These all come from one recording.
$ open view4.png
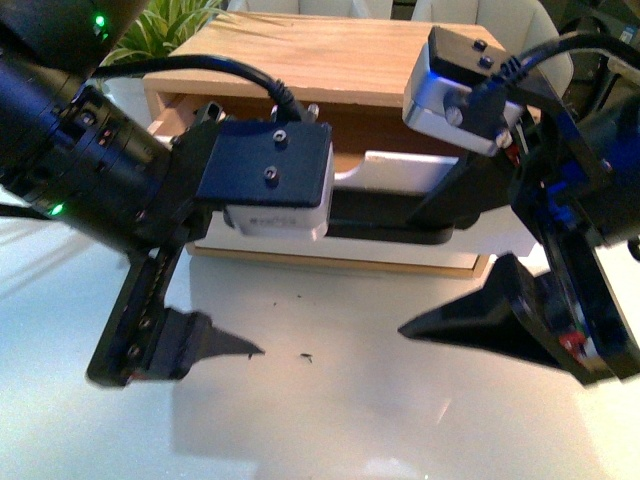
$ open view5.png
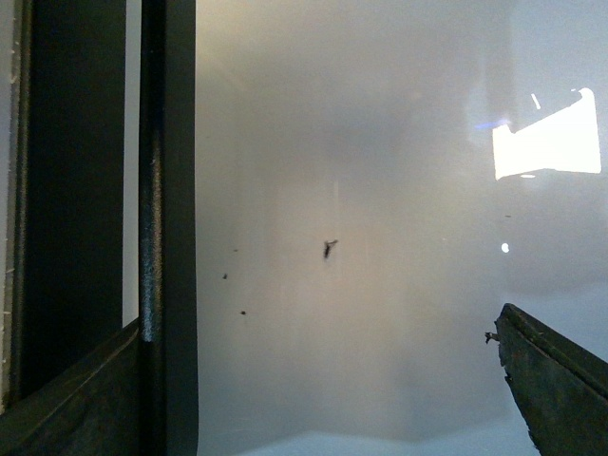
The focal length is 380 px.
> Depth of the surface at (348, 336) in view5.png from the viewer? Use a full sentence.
The z-distance from the camera to the surface at (348, 336) in view5.png is 24.2 centimetres.
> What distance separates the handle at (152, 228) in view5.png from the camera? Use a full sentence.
In camera coordinates, the handle at (152, 228) in view5.png has a depth of 8.3 centimetres.
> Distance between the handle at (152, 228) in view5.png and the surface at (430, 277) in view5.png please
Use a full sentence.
The Euclidean distance from the handle at (152, 228) in view5.png to the surface at (430, 277) in view5.png measures 18.4 centimetres.
